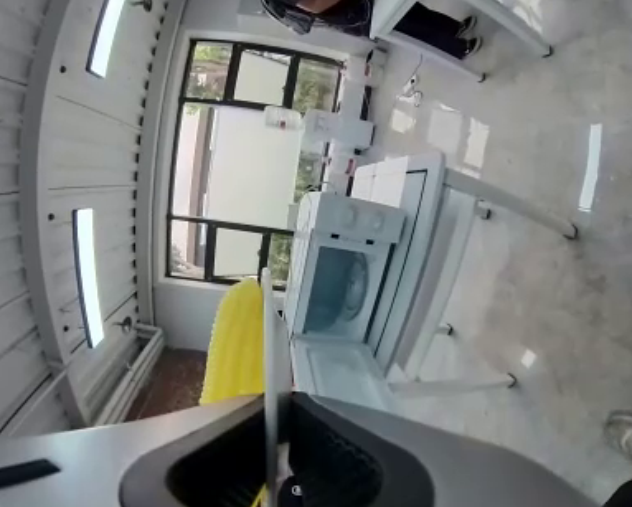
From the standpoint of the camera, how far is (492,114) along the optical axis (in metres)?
1.26

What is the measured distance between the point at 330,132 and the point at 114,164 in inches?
97.81

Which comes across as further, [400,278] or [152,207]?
[152,207]

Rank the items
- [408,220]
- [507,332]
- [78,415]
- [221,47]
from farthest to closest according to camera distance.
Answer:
1. [221,47]
2. [78,415]
3. [507,332]
4. [408,220]

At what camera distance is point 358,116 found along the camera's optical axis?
3.11m

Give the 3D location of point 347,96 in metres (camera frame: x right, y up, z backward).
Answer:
(0.438, 2.046, -3.022)

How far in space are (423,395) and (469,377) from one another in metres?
0.61

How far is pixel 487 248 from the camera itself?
4.093 ft

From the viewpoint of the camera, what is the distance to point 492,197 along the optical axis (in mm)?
665

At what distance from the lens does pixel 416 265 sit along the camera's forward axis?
643mm

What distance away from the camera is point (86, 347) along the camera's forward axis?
1884mm

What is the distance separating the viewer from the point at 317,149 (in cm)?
350.9

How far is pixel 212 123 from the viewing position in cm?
310.8

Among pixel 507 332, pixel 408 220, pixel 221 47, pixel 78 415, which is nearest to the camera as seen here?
pixel 408 220

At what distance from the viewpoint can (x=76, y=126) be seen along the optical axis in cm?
144.8

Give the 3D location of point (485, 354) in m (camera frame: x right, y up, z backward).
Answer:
(0.897, -0.502, -1.124)

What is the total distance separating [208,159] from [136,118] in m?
1.10

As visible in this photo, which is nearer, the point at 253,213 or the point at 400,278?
the point at 400,278

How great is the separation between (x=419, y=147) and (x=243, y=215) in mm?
2468

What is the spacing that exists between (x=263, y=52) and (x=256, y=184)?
1951mm

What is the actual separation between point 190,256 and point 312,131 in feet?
8.13

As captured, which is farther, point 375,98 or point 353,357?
point 375,98

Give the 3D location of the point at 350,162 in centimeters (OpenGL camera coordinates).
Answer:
(43.5, 112.0, -302.4)
